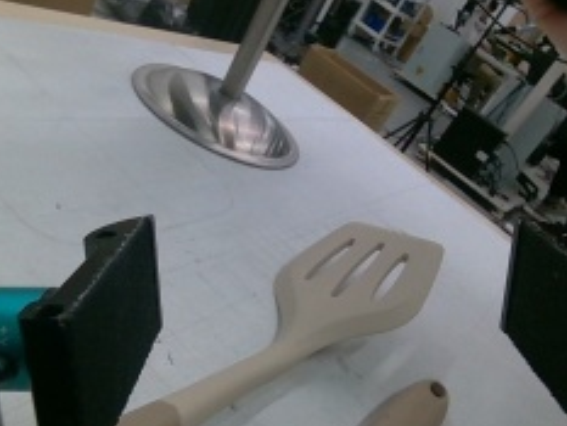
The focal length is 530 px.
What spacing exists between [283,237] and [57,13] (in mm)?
282

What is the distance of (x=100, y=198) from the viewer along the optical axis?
0.270 metres

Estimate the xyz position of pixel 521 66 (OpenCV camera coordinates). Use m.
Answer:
(1.540, -0.943, 3.431)

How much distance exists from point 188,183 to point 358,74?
219.8cm

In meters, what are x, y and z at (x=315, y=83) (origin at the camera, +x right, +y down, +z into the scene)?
(0.139, -0.569, 2.352)

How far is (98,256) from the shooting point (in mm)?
84

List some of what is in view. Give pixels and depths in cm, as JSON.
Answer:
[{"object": "spatula", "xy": [361, 276], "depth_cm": 28.1}]

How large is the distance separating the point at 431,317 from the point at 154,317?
0.275 metres

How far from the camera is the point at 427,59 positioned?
185.97 inches

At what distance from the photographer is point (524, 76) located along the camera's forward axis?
3.309 m

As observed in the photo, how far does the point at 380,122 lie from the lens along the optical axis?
238.1 cm

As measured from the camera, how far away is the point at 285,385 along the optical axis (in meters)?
0.230

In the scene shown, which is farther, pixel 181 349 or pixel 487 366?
pixel 487 366

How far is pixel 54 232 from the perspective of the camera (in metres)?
0.233

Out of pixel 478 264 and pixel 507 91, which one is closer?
pixel 478 264

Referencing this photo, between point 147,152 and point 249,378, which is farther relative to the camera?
point 147,152

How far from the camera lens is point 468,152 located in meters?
3.044

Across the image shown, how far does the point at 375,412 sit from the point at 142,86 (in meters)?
0.288
